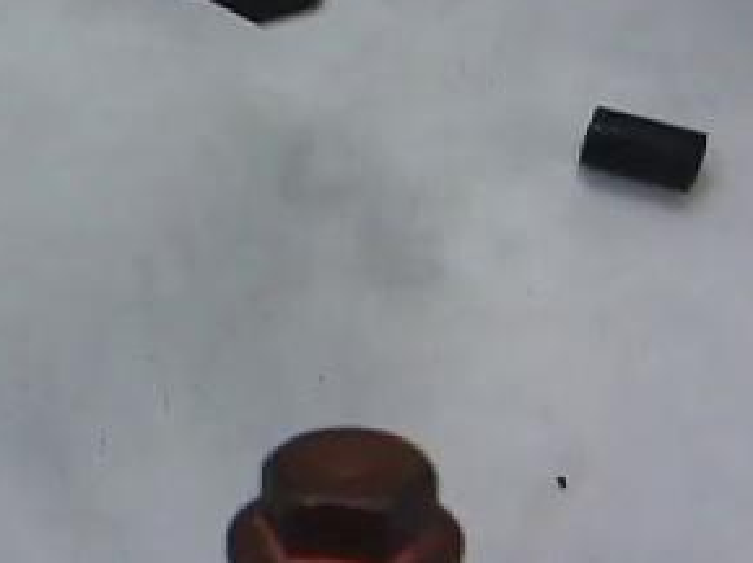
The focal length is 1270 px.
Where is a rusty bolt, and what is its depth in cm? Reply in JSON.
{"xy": [351, 527], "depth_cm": 9.8}
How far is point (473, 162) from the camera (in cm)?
40.0
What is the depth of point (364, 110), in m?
0.405
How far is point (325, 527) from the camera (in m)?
0.099
